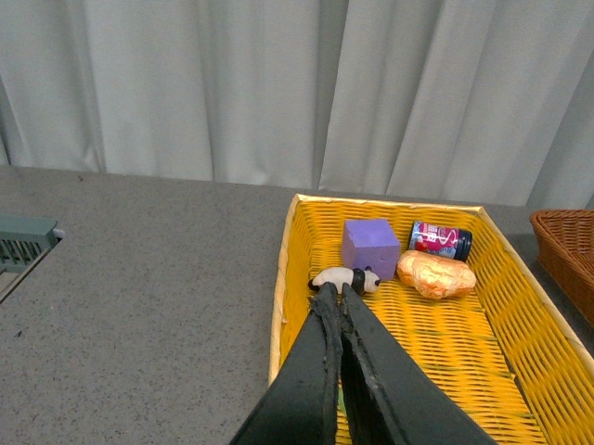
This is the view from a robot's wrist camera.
Report the depth value at the golden bread roll. Answer in a sentence. The golden bread roll sits about 0.434m away.
Guess the length of the golden bread roll. Answer in a sentence. My estimate is 0.091m.
How far away from the viewer does the brown basket at pixel (563, 232) sit? Tell me briefly. Somewhere near 0.556m.
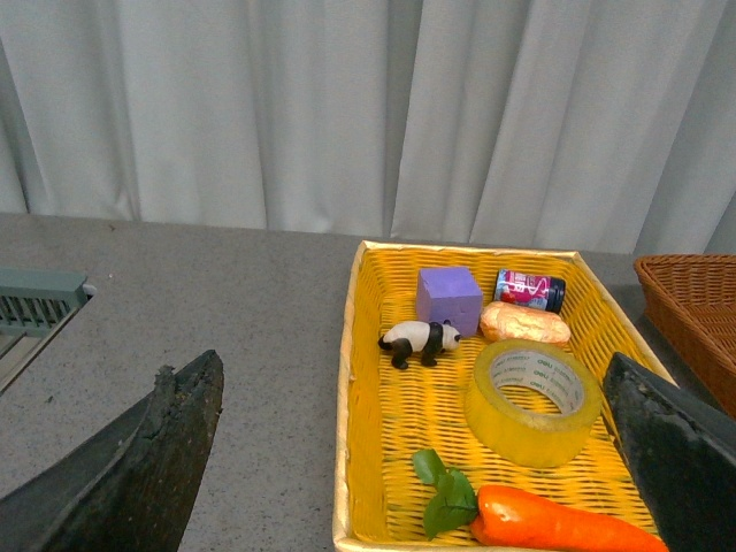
Report the depth value at the yellow basket at pixel (395, 413). Answer in a sentence. The yellow basket at pixel (395, 413) sits about 0.432m away.
How far away from the viewer does the golden bread roll sit? Tell me briefly. Somewhere near 0.488m.
